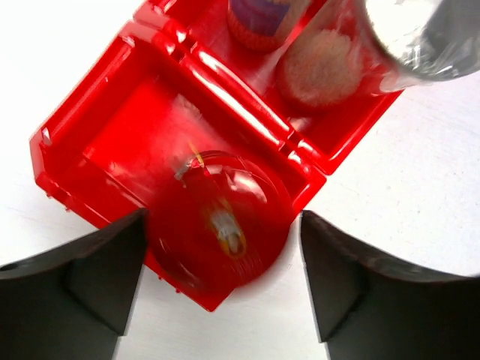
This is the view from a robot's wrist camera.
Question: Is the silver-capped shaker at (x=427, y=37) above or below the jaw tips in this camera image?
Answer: above

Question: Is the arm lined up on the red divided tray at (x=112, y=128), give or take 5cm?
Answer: no

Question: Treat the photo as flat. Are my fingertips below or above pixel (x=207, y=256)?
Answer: above

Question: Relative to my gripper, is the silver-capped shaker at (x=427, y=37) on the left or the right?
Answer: right

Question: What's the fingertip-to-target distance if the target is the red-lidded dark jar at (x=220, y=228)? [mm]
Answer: 14mm

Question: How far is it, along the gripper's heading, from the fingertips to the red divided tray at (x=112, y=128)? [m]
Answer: 0.110m

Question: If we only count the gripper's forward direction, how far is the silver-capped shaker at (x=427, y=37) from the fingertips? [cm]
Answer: 3.2cm

